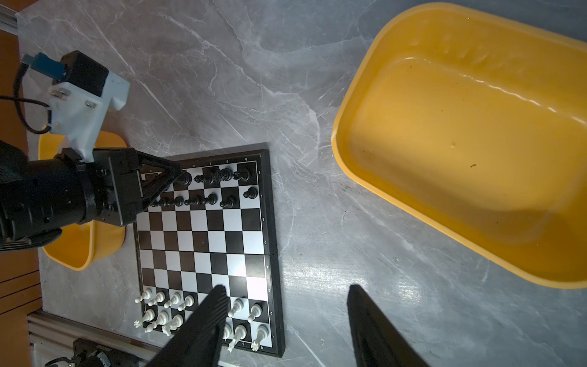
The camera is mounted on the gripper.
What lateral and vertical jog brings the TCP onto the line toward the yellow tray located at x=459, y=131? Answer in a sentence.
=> I'd say 7.7 in right and 1.0 in up.
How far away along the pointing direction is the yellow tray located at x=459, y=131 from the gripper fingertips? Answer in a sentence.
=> I'd say 6.4 in.
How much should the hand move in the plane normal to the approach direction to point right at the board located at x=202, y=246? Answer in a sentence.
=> Go 5.2 in left and 6.2 in down.
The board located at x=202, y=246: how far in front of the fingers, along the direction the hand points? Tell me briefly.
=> 7.5 in more.
